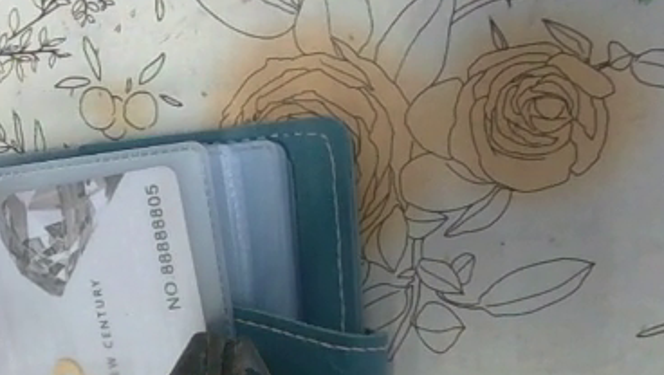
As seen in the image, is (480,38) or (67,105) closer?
(480,38)

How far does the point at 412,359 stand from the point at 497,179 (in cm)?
3.8

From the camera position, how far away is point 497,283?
14.8cm

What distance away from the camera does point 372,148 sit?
0.499 feet

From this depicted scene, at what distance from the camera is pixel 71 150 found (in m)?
0.169

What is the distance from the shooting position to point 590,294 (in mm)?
144

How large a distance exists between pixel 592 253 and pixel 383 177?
3.9 centimetres

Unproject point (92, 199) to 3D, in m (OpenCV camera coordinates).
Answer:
(-0.048, 0.002, 0.151)

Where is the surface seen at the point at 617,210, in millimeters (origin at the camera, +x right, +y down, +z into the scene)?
(49, 4, 142)

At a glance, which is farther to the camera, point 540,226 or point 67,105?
point 67,105

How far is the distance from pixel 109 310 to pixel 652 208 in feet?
0.334

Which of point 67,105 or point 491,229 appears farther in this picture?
point 67,105

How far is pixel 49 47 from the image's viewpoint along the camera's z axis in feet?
0.554

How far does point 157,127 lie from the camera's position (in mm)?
163

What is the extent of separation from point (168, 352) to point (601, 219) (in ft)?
0.275

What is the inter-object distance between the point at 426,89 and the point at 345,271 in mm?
37

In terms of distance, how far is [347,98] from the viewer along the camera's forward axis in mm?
153

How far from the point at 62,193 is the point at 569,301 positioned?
99 millimetres

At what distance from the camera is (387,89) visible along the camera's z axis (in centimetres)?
15.1

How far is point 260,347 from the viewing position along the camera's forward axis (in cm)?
14.9

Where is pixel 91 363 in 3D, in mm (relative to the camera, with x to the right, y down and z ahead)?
(-50, 36, 154)
